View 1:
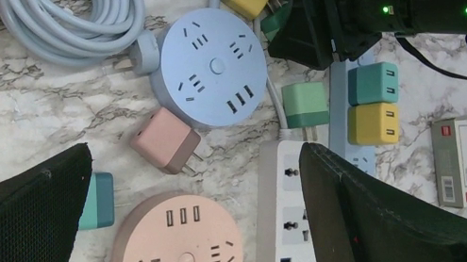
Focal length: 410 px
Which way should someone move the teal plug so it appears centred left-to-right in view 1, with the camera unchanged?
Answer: Right.
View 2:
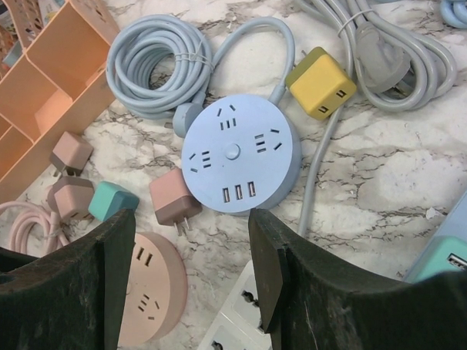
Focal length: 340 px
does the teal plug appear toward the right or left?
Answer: Left.
